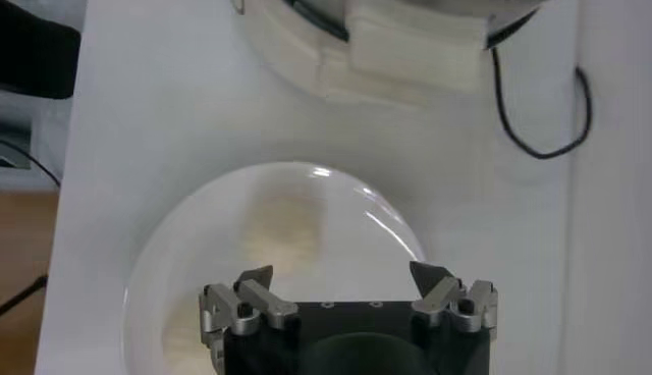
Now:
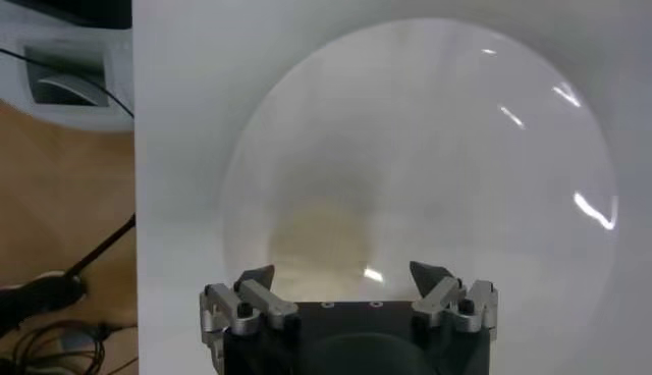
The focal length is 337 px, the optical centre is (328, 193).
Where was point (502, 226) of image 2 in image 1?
hidden
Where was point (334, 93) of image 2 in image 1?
[228, 204]
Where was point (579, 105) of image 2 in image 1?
[405, 218]
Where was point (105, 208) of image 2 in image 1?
[8, 269]
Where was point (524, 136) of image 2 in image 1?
[370, 237]
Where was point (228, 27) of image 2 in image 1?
[148, 149]
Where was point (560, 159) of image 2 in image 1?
[396, 255]
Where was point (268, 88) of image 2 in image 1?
[177, 196]
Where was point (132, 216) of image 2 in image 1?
[42, 276]
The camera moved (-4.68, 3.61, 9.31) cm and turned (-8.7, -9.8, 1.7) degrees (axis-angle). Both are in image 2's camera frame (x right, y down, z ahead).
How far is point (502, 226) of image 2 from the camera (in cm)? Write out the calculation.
Same point in image 1: hidden, so can't triangulate
Estimated depth ≈ 27.7 cm
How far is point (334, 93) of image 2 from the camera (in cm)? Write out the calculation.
Same point in image 1: (228, 204)
Lens distortion: small
Without the rotation = (228, 204) rotated by (8.7, 9.8, -1.7) degrees = (288, 155)
Shift in y = 155 - 93 = 62 px
Pixels from centre = 155 - 193 = -38 px
Depth = (focal length · move down - pixels from centre · move ahead) / shift = (337 · 3.61 - (-38) · 9.31) / 62 = (1216.57 - (-353.78)) / 62 = 1570.35 / 62 = 25.3 cm
